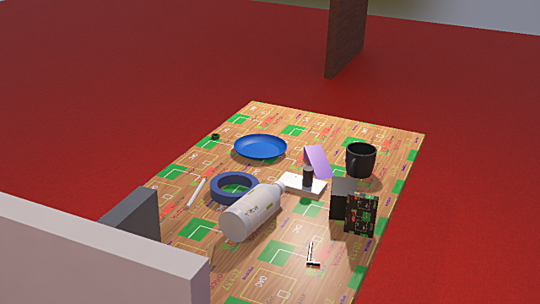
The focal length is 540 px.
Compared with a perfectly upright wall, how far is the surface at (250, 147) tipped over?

around 88 degrees

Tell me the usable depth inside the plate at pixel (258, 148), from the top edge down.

around 1.6 cm

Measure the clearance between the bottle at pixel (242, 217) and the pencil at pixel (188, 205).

around 10.8 cm

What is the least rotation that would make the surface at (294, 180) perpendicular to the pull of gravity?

around 0 degrees

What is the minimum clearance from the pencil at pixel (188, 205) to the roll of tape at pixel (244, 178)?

around 2.2 cm

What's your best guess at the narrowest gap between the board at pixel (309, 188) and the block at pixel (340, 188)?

around 2.4 cm

